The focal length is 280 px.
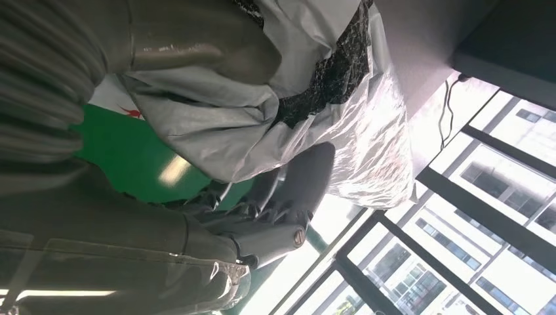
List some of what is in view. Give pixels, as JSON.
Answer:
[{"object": "crumpled package", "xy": [355, 125]}]

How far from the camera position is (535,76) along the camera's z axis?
305 millimetres
